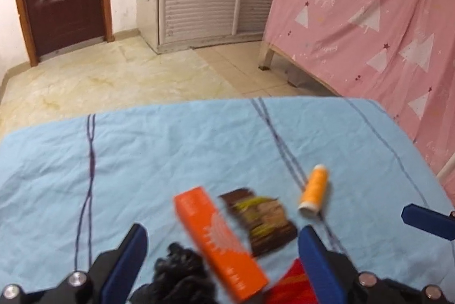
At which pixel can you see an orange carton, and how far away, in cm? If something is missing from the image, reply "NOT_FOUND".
(218, 241), 16.7cm
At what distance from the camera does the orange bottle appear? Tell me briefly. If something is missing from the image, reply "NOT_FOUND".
That's 21.7cm.
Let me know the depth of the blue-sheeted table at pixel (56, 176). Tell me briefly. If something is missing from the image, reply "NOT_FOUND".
Close to 20.7cm.
